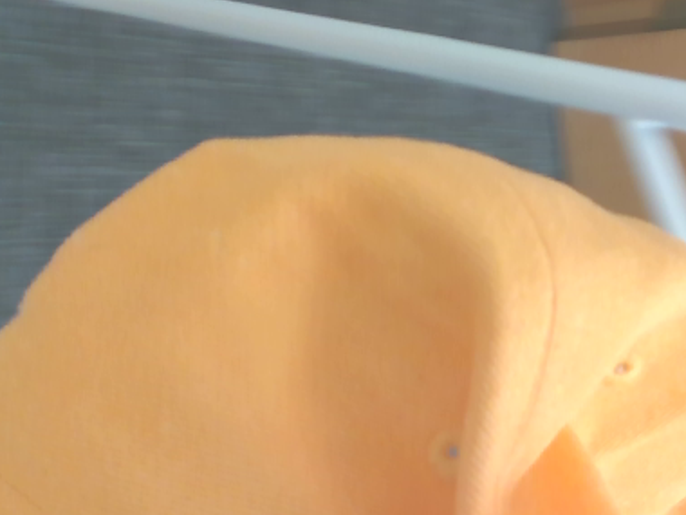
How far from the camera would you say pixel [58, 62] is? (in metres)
1.239 metres.
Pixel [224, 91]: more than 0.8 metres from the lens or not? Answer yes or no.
Yes.
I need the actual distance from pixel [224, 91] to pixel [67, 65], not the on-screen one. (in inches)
8.7 inches.
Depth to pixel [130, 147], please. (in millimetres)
1312 millimetres.
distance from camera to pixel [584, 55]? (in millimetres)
1920 millimetres.
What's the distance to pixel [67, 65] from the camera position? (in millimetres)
1247 millimetres.
